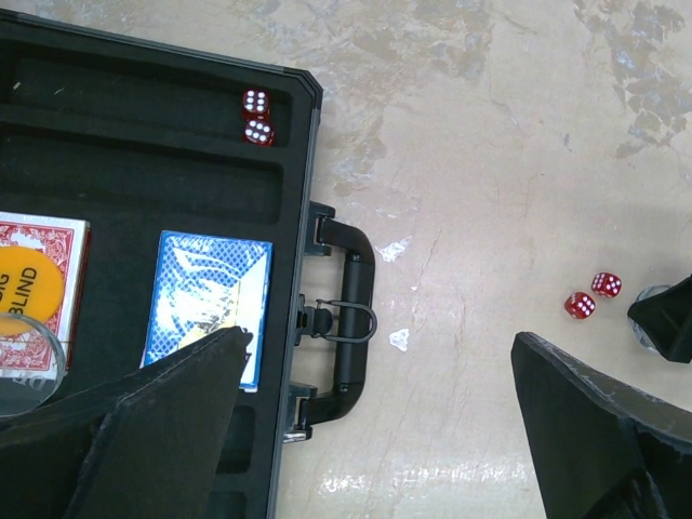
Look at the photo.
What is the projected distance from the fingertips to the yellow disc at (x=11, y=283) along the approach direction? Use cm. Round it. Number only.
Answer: 8
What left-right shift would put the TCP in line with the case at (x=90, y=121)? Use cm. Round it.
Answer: left by 18
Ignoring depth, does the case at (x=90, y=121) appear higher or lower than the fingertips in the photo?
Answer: Higher.
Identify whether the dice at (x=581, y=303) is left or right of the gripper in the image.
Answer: right
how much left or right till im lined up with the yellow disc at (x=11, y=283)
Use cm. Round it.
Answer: left by 21
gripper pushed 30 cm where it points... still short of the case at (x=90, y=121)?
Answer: Nope.
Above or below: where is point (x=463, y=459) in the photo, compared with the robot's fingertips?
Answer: Below.
